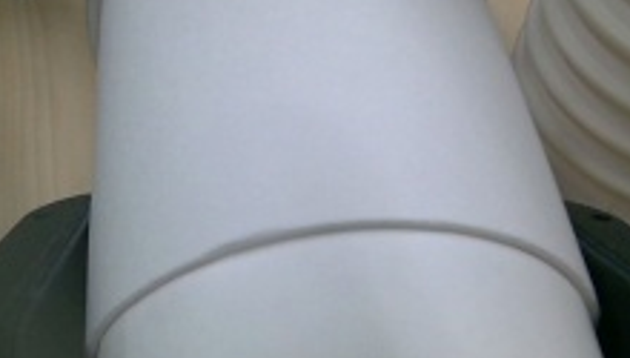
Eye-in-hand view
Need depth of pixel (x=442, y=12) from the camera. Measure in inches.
3.0 inches
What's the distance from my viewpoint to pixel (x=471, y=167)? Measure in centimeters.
6.2 centimeters
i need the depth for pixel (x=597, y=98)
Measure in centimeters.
14.6 centimeters
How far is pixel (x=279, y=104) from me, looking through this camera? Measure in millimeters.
61 millimeters
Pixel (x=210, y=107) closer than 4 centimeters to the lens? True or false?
false
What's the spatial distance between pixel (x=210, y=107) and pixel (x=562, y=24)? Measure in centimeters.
11.3 centimeters
